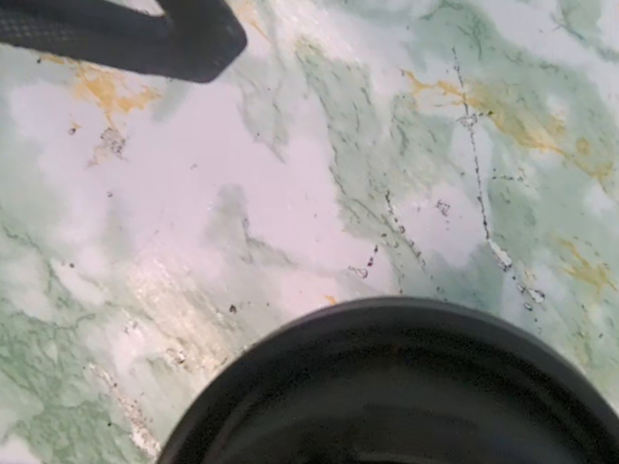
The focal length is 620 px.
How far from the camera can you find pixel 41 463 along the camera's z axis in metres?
0.231

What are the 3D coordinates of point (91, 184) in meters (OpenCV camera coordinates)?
(-0.075, -0.016, 0.226)

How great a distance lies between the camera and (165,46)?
126 mm

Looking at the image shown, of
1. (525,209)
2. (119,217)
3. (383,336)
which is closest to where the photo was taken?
(383,336)

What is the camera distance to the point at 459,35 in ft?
0.656

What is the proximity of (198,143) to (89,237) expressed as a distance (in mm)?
50

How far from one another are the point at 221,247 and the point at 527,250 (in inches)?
4.08

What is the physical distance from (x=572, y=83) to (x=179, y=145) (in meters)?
0.135

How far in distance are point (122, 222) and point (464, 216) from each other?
0.390 feet

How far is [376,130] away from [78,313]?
121 millimetres

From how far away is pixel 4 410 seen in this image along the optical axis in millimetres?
233

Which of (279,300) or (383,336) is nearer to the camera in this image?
(383,336)

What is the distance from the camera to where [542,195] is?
195 mm

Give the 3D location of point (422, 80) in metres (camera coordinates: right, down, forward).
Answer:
(0.039, -0.048, 0.203)

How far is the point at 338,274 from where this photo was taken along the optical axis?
0.685 ft

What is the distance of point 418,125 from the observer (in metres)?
0.203

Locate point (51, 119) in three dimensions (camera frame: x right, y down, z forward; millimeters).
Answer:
(-89, -38, 228)

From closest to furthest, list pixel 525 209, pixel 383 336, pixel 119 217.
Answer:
pixel 383 336
pixel 525 209
pixel 119 217

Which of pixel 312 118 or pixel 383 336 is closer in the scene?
pixel 383 336

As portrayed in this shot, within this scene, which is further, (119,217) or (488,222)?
(119,217)

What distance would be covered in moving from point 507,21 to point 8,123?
7.00 inches

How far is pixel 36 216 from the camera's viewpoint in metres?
0.230

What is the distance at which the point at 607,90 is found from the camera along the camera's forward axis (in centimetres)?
19.1
